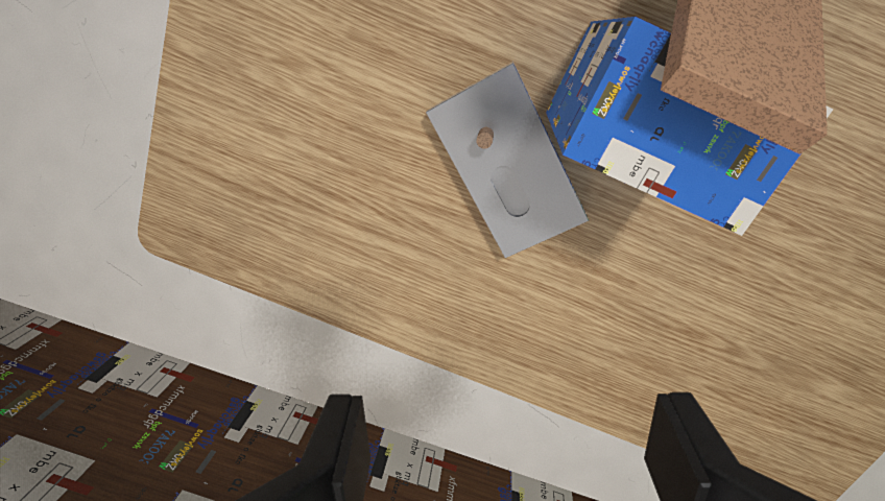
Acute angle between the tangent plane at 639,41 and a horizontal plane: 0 deg
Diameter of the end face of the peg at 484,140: 0.01 m
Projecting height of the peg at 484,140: 0.02 m
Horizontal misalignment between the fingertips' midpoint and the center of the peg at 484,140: 0.03 m
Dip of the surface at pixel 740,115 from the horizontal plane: 37 deg
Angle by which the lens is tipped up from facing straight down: 24 deg
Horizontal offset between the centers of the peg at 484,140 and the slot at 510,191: 0.04 m
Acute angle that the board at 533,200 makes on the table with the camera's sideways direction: 61 deg
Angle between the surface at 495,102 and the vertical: 90 deg
